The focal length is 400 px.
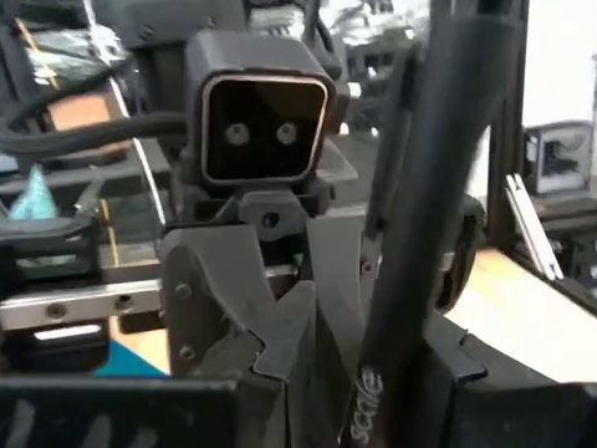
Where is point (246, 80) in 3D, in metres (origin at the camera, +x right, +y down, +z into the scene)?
(-0.017, -0.048, 0.134)

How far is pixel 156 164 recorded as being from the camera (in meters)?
0.883

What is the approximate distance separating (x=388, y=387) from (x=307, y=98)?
10.5 centimetres

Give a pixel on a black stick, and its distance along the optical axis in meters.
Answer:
[423, 237], 0.063 meters

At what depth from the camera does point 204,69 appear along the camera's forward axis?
131 millimetres

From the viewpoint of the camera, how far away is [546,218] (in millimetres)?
647

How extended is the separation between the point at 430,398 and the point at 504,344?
0.406 metres

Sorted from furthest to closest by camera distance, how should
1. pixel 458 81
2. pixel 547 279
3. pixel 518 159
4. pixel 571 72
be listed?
pixel 571 72 > pixel 518 159 > pixel 547 279 > pixel 458 81

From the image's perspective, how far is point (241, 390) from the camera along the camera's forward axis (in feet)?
0.112

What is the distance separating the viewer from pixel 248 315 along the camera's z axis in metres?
0.119

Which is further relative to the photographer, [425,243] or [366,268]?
[366,268]

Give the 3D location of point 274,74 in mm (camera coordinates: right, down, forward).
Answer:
(-8, -51, 137)

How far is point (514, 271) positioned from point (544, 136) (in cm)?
297.1

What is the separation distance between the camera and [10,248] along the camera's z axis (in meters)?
0.127

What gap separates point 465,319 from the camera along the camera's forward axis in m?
0.459

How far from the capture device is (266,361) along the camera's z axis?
61mm

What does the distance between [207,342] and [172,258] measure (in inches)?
1.27

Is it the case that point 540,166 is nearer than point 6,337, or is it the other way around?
point 6,337
